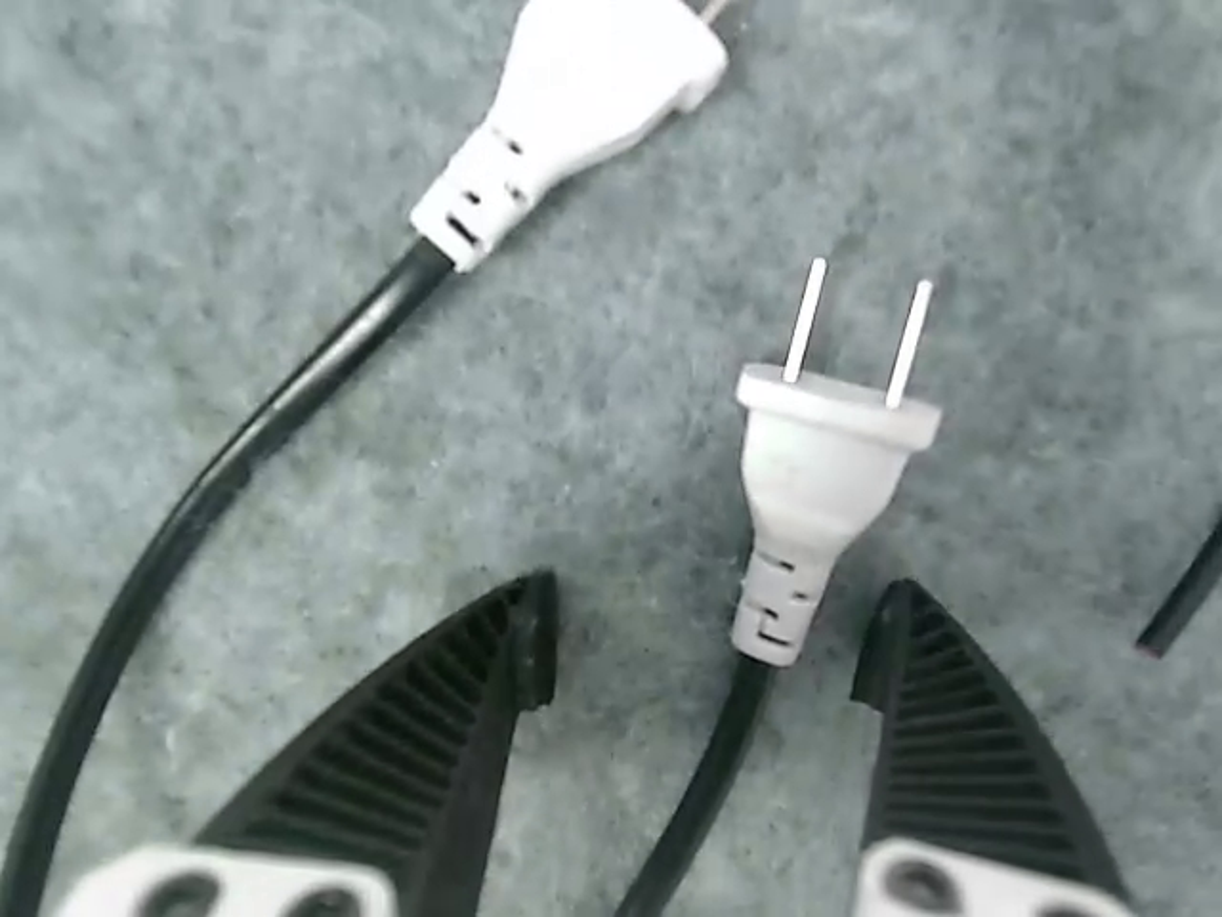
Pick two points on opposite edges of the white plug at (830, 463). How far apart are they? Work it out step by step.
True size ≈ 2.3 cm
Endpoints: (748, 411), (889, 500)
Size in the image = √((889 − 748)² + (500 − 411)²) = 167 px
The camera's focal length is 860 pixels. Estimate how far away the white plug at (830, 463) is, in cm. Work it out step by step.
Distance = focal length × true size / size in the image = 860 × 2.3 / 167 = 11.8 cm
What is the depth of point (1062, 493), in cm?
12.8
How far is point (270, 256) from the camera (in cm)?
11.1
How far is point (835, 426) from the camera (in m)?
0.113
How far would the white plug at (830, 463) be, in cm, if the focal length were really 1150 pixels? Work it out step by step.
Distance = focal length × true size / size in the image = 1150 × 2.3 / 167 = 15.8 cm
